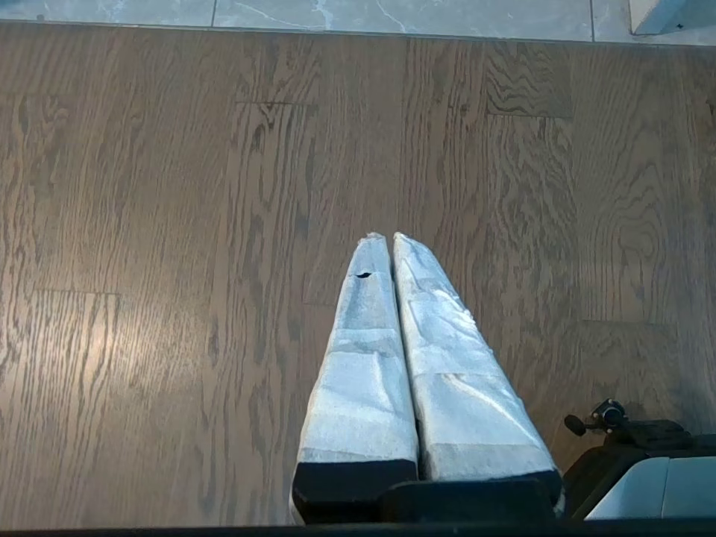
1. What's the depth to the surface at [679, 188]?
Roughly 74.1 centimeters
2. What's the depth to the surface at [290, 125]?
Roughly 76.0 centimeters
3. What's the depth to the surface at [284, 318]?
Roughly 69.3 centimeters
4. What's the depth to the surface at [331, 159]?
Roughly 74.8 centimeters
